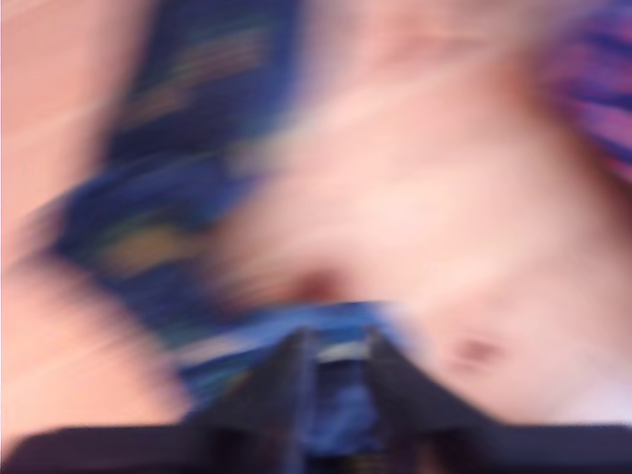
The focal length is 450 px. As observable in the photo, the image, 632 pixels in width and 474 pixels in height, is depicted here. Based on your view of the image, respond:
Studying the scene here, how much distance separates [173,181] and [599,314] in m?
0.218

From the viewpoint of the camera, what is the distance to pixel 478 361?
0.722 feet

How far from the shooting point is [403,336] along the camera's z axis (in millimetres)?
213

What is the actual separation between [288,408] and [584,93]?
20.9 centimetres

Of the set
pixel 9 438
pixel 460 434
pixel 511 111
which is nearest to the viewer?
pixel 460 434

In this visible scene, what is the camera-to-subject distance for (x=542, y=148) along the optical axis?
0.722ft

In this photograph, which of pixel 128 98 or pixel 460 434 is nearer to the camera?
pixel 460 434

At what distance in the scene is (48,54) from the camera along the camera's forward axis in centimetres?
17.9

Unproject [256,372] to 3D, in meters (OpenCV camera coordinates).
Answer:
(-0.015, 0.029, 0.101)

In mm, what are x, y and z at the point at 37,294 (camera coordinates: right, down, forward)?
(-116, 21, 183)

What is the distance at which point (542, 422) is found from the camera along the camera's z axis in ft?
0.749

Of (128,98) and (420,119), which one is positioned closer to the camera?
(128,98)

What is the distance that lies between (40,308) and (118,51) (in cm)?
11.0

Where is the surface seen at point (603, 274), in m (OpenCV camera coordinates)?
(0.144, 0.016, 0.230)

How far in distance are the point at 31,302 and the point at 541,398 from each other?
24.0 cm

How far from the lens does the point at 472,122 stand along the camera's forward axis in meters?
0.213

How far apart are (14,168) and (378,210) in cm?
15.2

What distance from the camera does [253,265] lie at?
198mm

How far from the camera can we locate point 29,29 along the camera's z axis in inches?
6.98

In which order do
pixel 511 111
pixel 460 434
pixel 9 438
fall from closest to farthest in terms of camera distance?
pixel 460 434 → pixel 9 438 → pixel 511 111

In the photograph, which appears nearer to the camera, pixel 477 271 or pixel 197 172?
pixel 197 172

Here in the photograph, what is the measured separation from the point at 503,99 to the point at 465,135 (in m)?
0.026

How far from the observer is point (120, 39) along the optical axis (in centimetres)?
18.4
